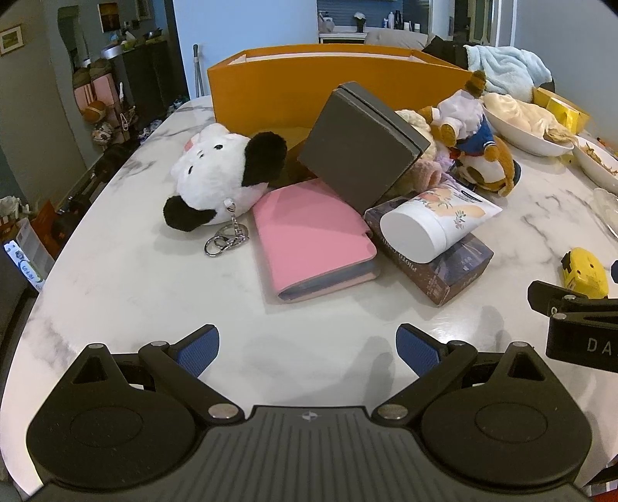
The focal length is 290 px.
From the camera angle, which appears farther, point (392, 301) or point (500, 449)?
point (392, 301)

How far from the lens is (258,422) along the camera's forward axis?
0.182ft

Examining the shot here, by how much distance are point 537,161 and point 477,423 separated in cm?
51.6

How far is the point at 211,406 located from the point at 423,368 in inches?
3.34

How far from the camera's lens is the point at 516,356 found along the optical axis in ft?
0.241

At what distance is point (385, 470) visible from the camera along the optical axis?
0.041 metres

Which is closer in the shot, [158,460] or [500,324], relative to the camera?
[158,460]

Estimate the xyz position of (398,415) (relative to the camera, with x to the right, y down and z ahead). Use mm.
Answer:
(20, 37, 58)

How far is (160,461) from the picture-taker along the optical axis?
3.9 centimetres

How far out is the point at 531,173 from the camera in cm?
32.8

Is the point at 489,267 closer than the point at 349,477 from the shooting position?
No

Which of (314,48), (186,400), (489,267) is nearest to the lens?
(186,400)

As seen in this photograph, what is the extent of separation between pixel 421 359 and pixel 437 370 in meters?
0.033

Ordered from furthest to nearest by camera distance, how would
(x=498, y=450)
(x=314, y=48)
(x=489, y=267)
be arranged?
(x=314, y=48) → (x=489, y=267) → (x=498, y=450)

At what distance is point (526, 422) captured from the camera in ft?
0.141

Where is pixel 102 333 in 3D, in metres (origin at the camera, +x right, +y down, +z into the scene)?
(-0.138, 0.050, 0.149)

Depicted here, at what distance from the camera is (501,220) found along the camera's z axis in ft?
0.839

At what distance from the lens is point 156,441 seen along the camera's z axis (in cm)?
4.4

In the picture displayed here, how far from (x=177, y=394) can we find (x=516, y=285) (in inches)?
9.92

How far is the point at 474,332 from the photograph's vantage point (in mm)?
174

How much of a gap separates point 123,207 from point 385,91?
304mm

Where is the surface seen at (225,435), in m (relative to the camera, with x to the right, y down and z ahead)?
(-0.018, 0.037, 0.050)

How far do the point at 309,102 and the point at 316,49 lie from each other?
222 mm
